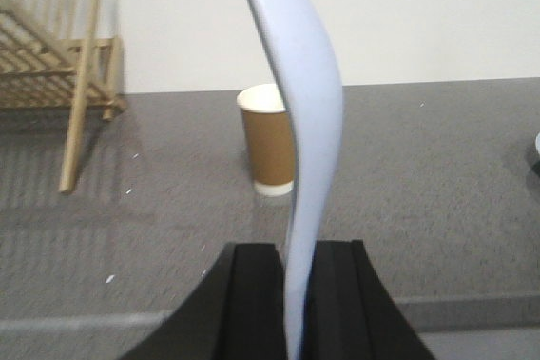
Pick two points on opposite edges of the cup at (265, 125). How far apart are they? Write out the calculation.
Actual span ≈ 14.7 cm
Endpoints: (257, 85), (280, 194)
Span in pixels = sqrt((280 - 257)^2 + (194 - 85)^2) = 111 px
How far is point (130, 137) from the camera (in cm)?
78.8
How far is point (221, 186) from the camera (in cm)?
65.4
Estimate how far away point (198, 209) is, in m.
0.606
